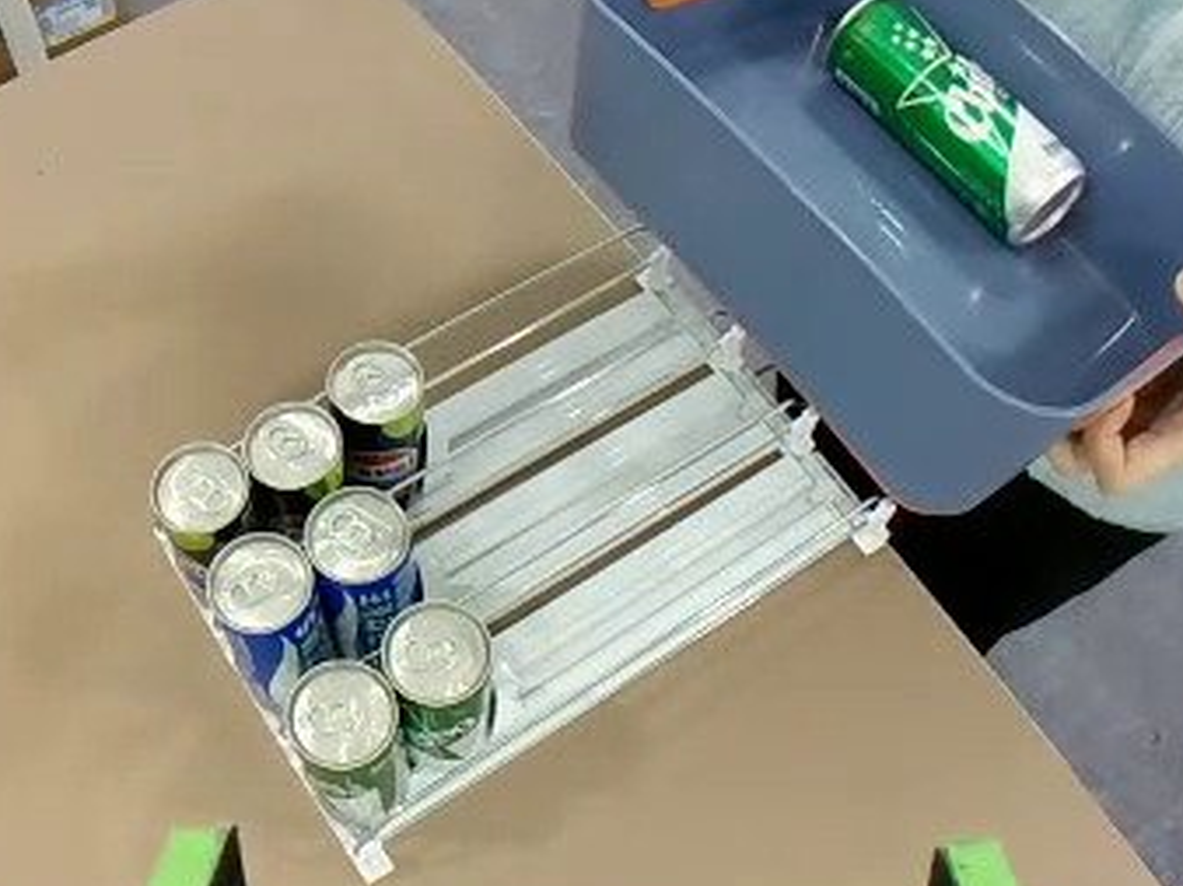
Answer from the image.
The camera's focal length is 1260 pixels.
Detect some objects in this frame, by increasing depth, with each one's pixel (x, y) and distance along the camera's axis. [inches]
- green soda can: [344, 733], 22.1 in
- green soda can: [439, 660], 22.8 in
- white metal rack: [610, 481], 30.7 in

